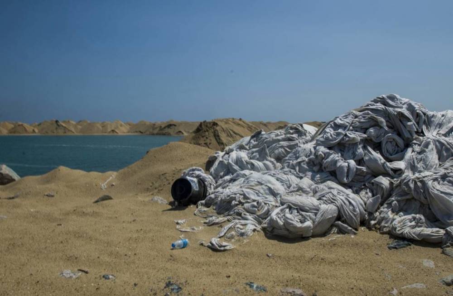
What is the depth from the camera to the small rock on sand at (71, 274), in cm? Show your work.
Edge pixels: (60, 273), (80, 275)
Real span across the line of sight ≈ 22.9 cm
Apparent span = √((80 - 60)² + (275 - 273)²) = 20 px
Focal length ≈ 380 px
Distance from the camera = focal length × real span / apparent span = 380 × 22.9 / 20 = 435.1 cm
